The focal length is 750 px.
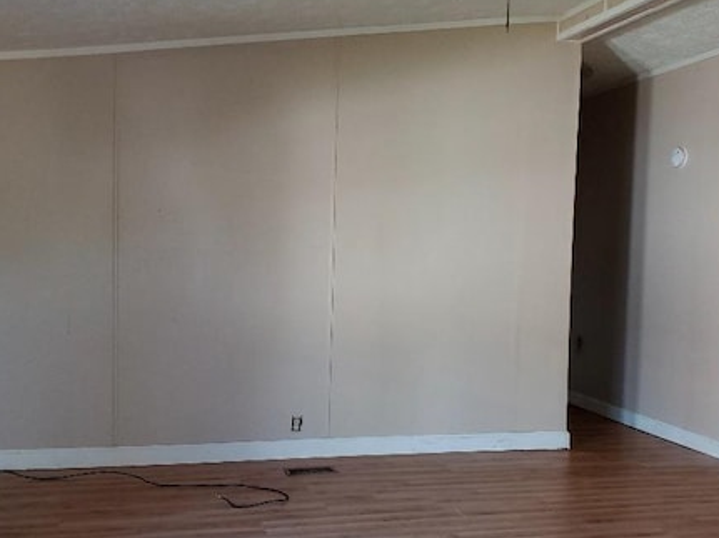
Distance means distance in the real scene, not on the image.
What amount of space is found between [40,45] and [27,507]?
96.3 inches

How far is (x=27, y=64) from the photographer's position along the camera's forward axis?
4.28 metres

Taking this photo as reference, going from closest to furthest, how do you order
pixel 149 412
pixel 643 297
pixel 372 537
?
pixel 372 537 < pixel 149 412 < pixel 643 297

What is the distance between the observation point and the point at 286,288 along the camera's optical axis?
4608 millimetres

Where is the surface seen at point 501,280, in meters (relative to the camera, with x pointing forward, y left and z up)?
(4.89, -0.92, -0.08)

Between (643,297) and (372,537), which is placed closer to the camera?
(372,537)

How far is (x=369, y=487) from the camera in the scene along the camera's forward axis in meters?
4.08

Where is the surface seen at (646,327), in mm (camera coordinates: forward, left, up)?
(5515, -2118, -433)

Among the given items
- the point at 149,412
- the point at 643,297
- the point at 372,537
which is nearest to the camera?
the point at 372,537

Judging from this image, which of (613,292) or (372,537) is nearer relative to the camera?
(372,537)

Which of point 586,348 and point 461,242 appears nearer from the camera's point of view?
point 461,242

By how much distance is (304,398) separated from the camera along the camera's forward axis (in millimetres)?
4639

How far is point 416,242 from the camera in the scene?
478 centimetres

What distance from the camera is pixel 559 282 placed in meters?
4.94

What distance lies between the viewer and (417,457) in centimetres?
471

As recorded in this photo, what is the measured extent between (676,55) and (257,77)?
2804 mm

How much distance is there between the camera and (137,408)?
14.5ft

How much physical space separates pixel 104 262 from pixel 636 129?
3.91 m

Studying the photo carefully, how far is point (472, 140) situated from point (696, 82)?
160cm

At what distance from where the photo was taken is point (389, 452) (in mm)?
4748

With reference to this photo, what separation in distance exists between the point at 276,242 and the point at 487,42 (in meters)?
1.86

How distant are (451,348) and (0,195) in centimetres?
281

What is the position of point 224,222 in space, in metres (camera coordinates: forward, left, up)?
(4.52, 0.81, 0.28)
